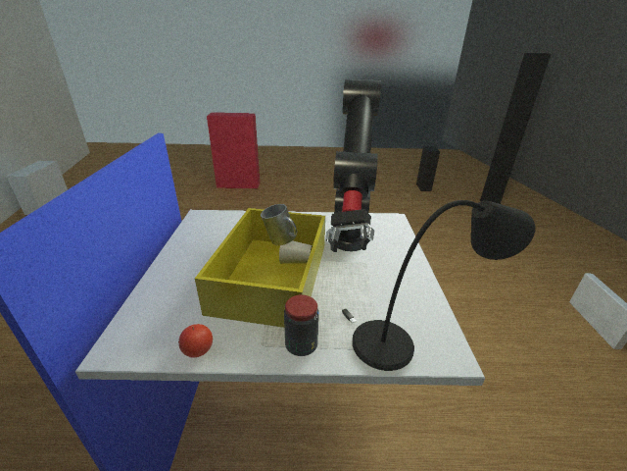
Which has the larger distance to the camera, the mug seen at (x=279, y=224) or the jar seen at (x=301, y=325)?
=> the mug
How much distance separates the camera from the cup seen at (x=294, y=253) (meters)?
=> 0.998 m
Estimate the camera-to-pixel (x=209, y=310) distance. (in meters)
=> 0.839 m
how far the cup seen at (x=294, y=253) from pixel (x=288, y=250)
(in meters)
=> 0.020 m
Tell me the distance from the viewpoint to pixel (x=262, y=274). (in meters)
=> 0.999 m
